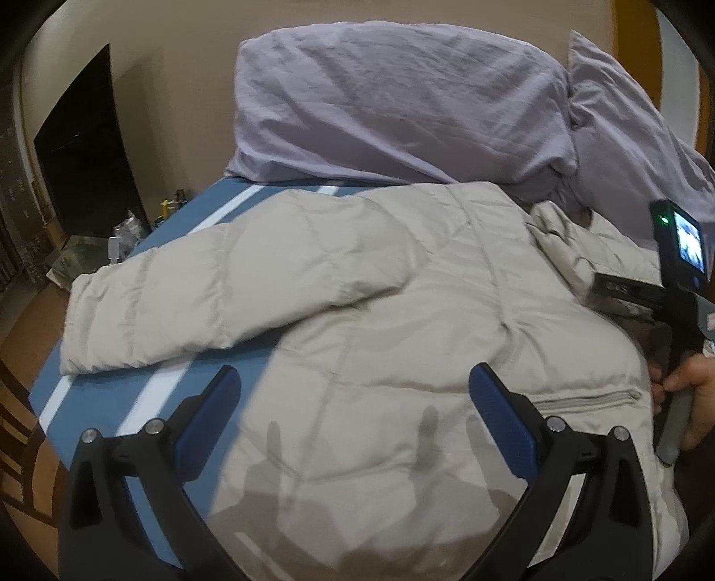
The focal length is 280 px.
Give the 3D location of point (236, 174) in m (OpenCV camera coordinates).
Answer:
(-0.229, -0.225, 0.459)

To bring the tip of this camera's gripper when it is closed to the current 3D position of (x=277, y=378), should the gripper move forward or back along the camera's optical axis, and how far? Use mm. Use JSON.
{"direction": "forward", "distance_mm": 27}

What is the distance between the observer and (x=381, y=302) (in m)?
0.194

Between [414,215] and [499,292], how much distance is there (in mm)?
129

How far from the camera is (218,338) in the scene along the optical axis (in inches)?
7.10

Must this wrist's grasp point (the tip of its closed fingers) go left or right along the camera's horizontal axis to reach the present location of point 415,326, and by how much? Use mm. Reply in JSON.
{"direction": "right", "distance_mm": 39}

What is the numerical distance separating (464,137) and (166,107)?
33.13 inches

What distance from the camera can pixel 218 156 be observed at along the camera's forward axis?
0.653 meters

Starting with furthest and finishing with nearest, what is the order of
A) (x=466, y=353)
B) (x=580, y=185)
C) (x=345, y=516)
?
(x=580, y=185) → (x=466, y=353) → (x=345, y=516)

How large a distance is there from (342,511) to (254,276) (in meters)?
0.172

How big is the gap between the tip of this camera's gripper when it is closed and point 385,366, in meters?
0.033

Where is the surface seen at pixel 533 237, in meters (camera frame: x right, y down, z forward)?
(0.208, -0.063, 0.270)

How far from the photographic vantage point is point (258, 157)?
40.2 centimetres

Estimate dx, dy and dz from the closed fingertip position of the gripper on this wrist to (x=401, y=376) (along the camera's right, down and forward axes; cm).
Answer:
(2.6, 1.4, 2.0)

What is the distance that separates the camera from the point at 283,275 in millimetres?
199

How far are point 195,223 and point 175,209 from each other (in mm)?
558

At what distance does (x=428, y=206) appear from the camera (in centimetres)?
30.5

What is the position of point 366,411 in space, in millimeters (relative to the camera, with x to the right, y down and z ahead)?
(6, 64, 136)

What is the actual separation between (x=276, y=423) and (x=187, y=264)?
0.187m

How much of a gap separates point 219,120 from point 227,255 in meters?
0.603

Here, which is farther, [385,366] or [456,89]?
[456,89]

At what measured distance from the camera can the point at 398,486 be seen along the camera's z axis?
10.1 centimetres

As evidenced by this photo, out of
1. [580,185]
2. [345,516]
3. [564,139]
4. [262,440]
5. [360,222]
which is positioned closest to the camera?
[345,516]

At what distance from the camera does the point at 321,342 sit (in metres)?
0.177

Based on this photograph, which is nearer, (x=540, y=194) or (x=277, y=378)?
(x=277, y=378)

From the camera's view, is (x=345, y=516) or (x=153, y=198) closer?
(x=345, y=516)

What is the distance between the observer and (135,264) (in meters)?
0.236
